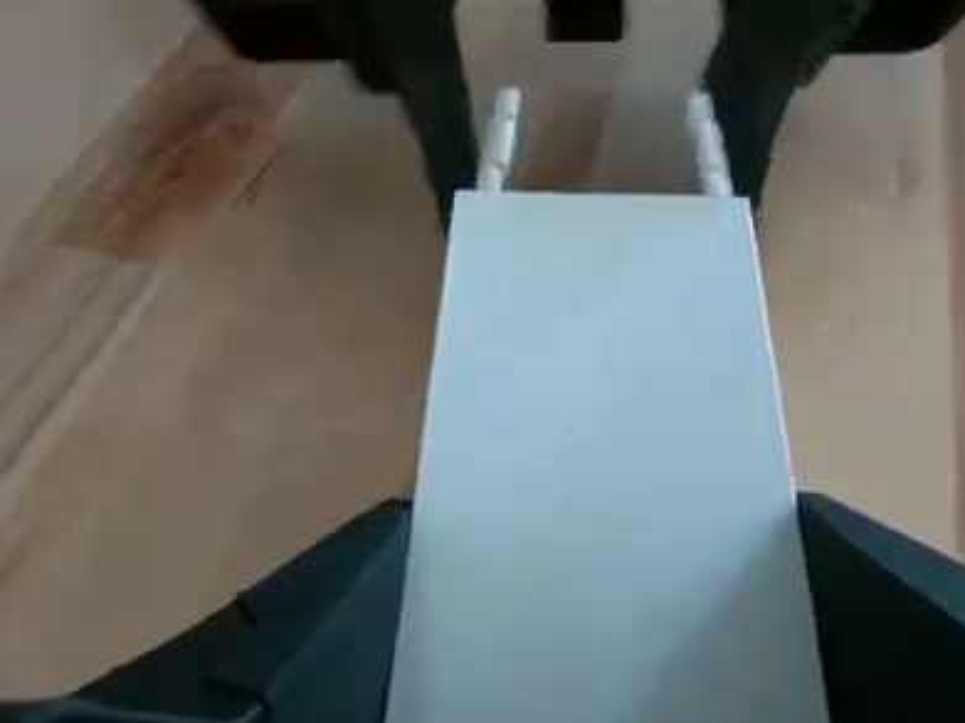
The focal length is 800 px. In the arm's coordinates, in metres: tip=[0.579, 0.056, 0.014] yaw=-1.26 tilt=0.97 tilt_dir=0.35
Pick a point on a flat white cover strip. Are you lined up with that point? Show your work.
Flat white cover strip: at (603, 455)
Where the gripper would land if lowered straight down: (629, 534)
Error right in the image: about -0.003 m
Error up in the image: about 0.003 m
Image right, in the arm's axes = (cos(yaw), sin(yaw)) = (cos(-1.26), sin(-1.26)) = (0.306, -0.952)
Image up, in the arm's axes = (-sin(yaw), cos(yaw)) = (0.952, 0.306)
Move = error right * image right + error up * image up = -0.003 * (0.306, -0.952) + 0.003 * (0.952, 0.306) = (0.002, 0.004) m
Goal = tip + move = (0.579, 0.056) + (0.002, 0.004) = (0.581, 0.060) m
Length of the move = sqrt(0.002^2 + 0.004^2) = 0.004 m
Lined up (within 0.02 m)? 0.004 < 0.02, so yes
